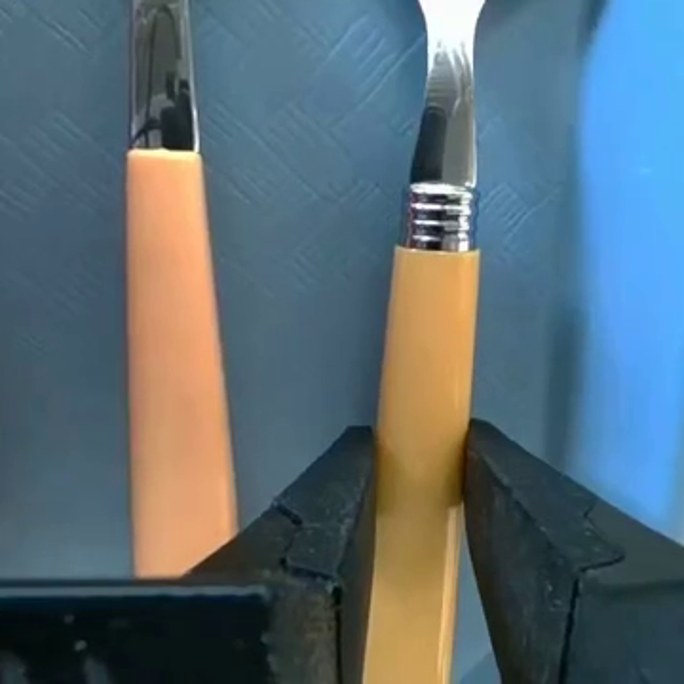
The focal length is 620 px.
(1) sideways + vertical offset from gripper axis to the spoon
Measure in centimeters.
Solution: 0.2 centimetres to the left, then 2.0 centimetres up
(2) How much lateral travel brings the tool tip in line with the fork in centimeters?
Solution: 3.9 centimetres to the left
